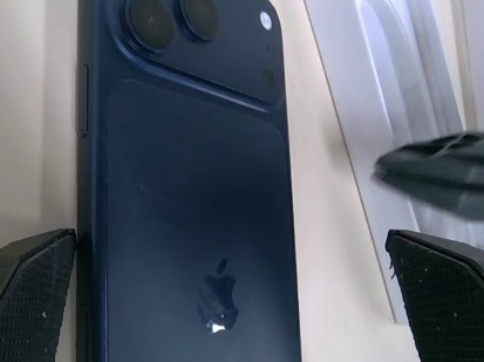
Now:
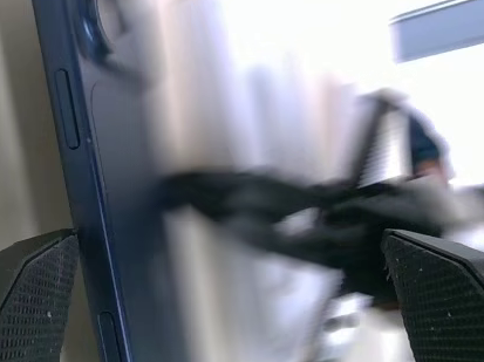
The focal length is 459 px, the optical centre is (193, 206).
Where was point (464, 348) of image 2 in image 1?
on the gripper
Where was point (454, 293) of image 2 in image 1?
on the gripper
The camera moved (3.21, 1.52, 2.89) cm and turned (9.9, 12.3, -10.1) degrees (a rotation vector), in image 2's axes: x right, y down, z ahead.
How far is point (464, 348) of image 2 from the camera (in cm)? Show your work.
Match in image 1: it moves with the camera, so can't triangulate
Depth ≈ 7.1 cm
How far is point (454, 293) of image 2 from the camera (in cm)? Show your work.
Match in image 1: it moves with the camera, so can't triangulate
Depth ≈ 7.5 cm
